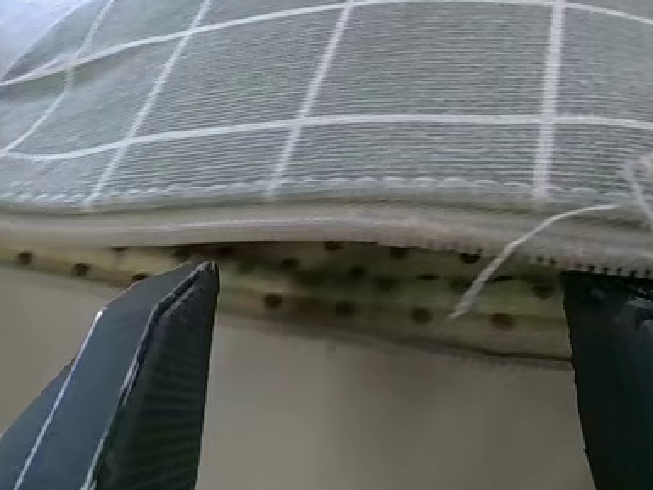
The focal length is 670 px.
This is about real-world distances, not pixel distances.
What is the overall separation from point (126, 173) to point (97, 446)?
70mm

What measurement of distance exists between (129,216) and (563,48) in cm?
7.9

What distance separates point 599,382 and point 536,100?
0.044 m

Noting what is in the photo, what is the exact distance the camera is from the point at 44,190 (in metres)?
0.131

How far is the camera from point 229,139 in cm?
11.7

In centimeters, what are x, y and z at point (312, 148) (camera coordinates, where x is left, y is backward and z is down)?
(0.2, -10.7, -1.5)

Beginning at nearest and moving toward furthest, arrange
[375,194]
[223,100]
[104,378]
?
1. [104,378]
2. [375,194]
3. [223,100]

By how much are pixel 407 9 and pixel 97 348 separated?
0.089 meters

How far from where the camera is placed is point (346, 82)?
11.7 cm

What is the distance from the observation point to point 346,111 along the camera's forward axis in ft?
0.365

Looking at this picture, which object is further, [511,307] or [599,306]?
[511,307]

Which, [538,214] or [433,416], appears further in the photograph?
[433,416]

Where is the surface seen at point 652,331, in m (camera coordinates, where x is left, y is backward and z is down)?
(-0.034, -0.070, 0.009)

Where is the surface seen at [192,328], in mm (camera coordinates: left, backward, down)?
(17, -85, 11)

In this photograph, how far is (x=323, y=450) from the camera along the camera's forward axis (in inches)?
5.05

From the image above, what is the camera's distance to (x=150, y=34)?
0.562 feet

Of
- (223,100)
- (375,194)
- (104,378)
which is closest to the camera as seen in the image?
(104,378)

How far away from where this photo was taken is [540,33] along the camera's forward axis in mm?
114

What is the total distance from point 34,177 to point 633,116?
0.373ft

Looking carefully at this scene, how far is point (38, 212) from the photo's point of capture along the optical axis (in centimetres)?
12.6

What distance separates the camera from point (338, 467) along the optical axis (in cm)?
12.7

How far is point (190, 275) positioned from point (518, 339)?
0.057 meters
